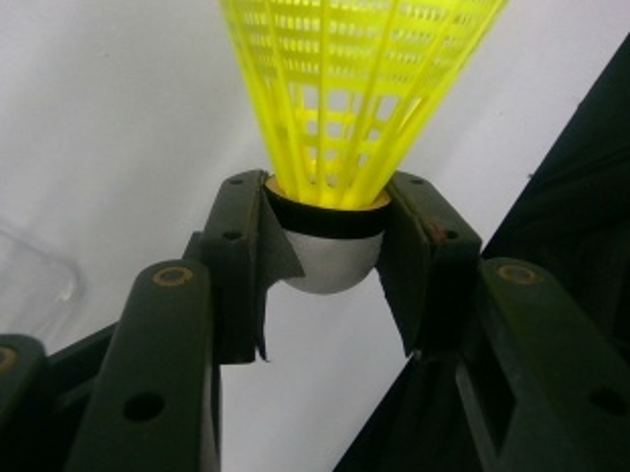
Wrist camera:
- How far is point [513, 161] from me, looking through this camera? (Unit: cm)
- 19.0 cm
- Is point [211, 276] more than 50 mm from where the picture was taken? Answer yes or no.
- yes
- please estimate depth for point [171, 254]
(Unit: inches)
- 6.5 in
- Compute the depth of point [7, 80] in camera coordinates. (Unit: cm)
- 14.2 cm
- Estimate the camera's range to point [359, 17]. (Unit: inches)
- 2.8 in
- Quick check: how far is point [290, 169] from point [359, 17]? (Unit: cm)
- 3.2 cm
